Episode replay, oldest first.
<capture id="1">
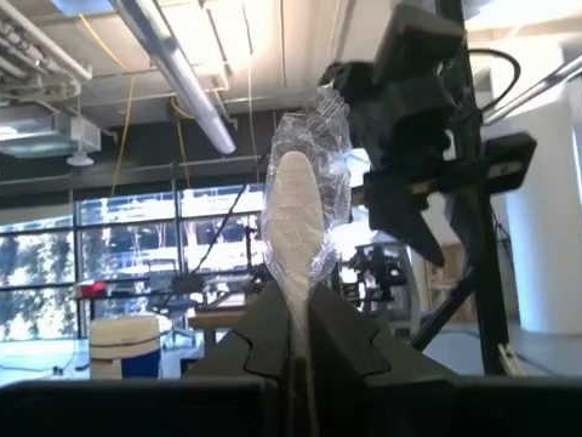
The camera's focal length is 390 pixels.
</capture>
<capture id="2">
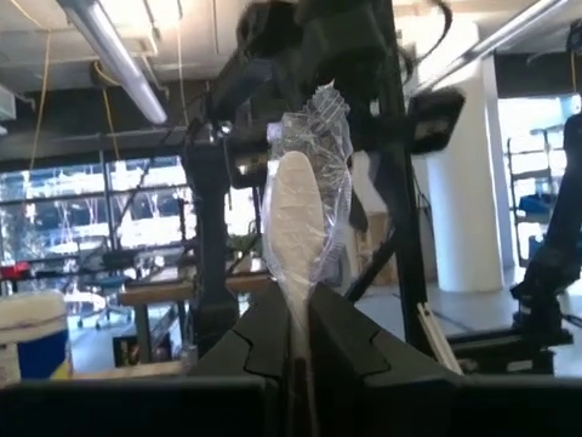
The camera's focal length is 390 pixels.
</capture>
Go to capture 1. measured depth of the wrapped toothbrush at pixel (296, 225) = 0.1 m.
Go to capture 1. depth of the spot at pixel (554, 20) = 3.4 m.
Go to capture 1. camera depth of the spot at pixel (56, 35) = 3.2 m.
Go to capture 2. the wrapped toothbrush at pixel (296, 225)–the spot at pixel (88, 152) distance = 4.9 m.
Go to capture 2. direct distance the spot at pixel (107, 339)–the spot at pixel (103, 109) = 2.6 m.
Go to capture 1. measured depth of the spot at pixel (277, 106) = 4.7 m.
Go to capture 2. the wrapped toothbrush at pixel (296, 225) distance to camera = 0.1 m.
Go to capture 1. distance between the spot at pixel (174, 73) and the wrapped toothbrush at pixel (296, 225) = 2.7 m.
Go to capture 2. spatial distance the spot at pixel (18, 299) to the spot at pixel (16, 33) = 3.9 m.
